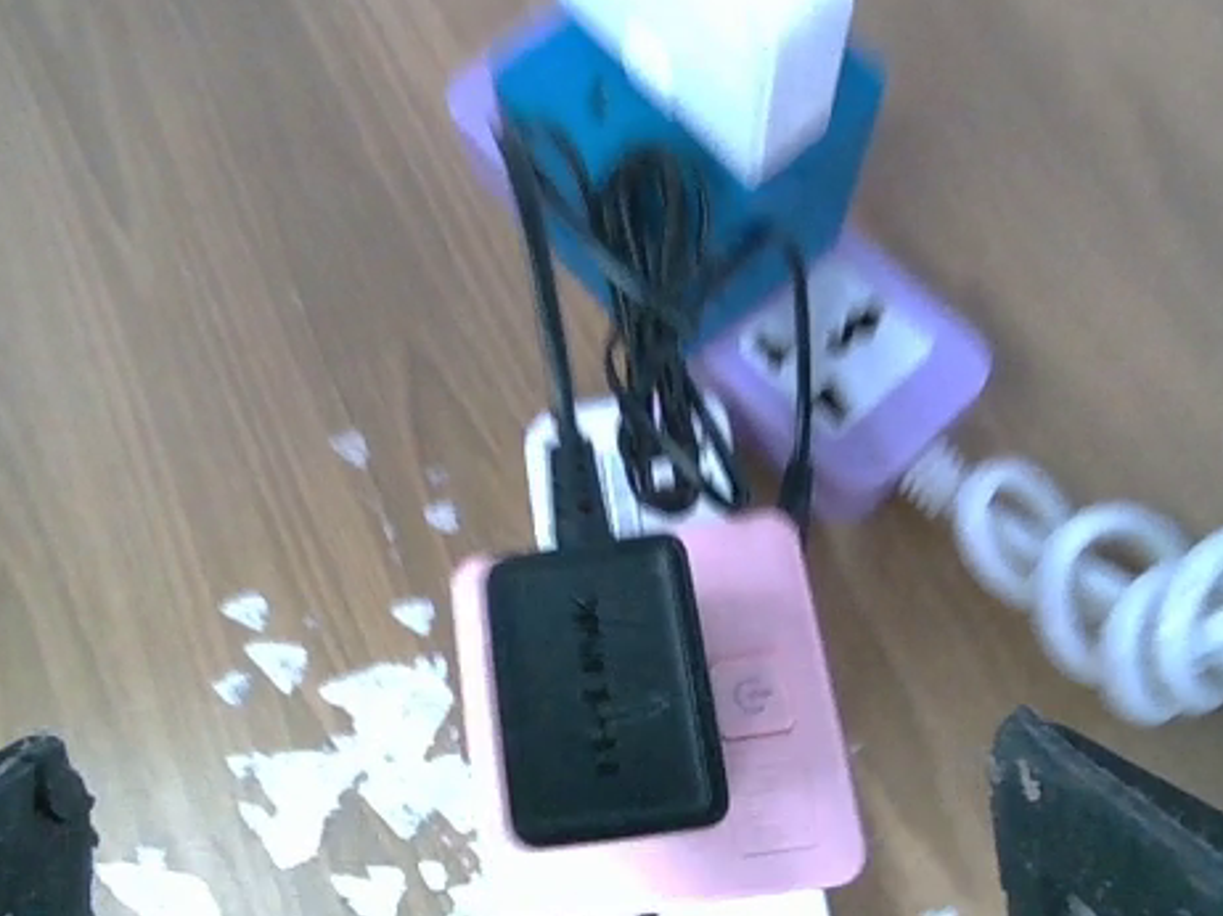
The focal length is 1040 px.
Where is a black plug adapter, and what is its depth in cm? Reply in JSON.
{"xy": [602, 681], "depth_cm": 12.1}
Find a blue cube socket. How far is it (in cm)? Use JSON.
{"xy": [562, 83], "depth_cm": 20.8}
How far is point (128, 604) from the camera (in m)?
0.28
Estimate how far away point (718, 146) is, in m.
0.19
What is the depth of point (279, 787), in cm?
26.2
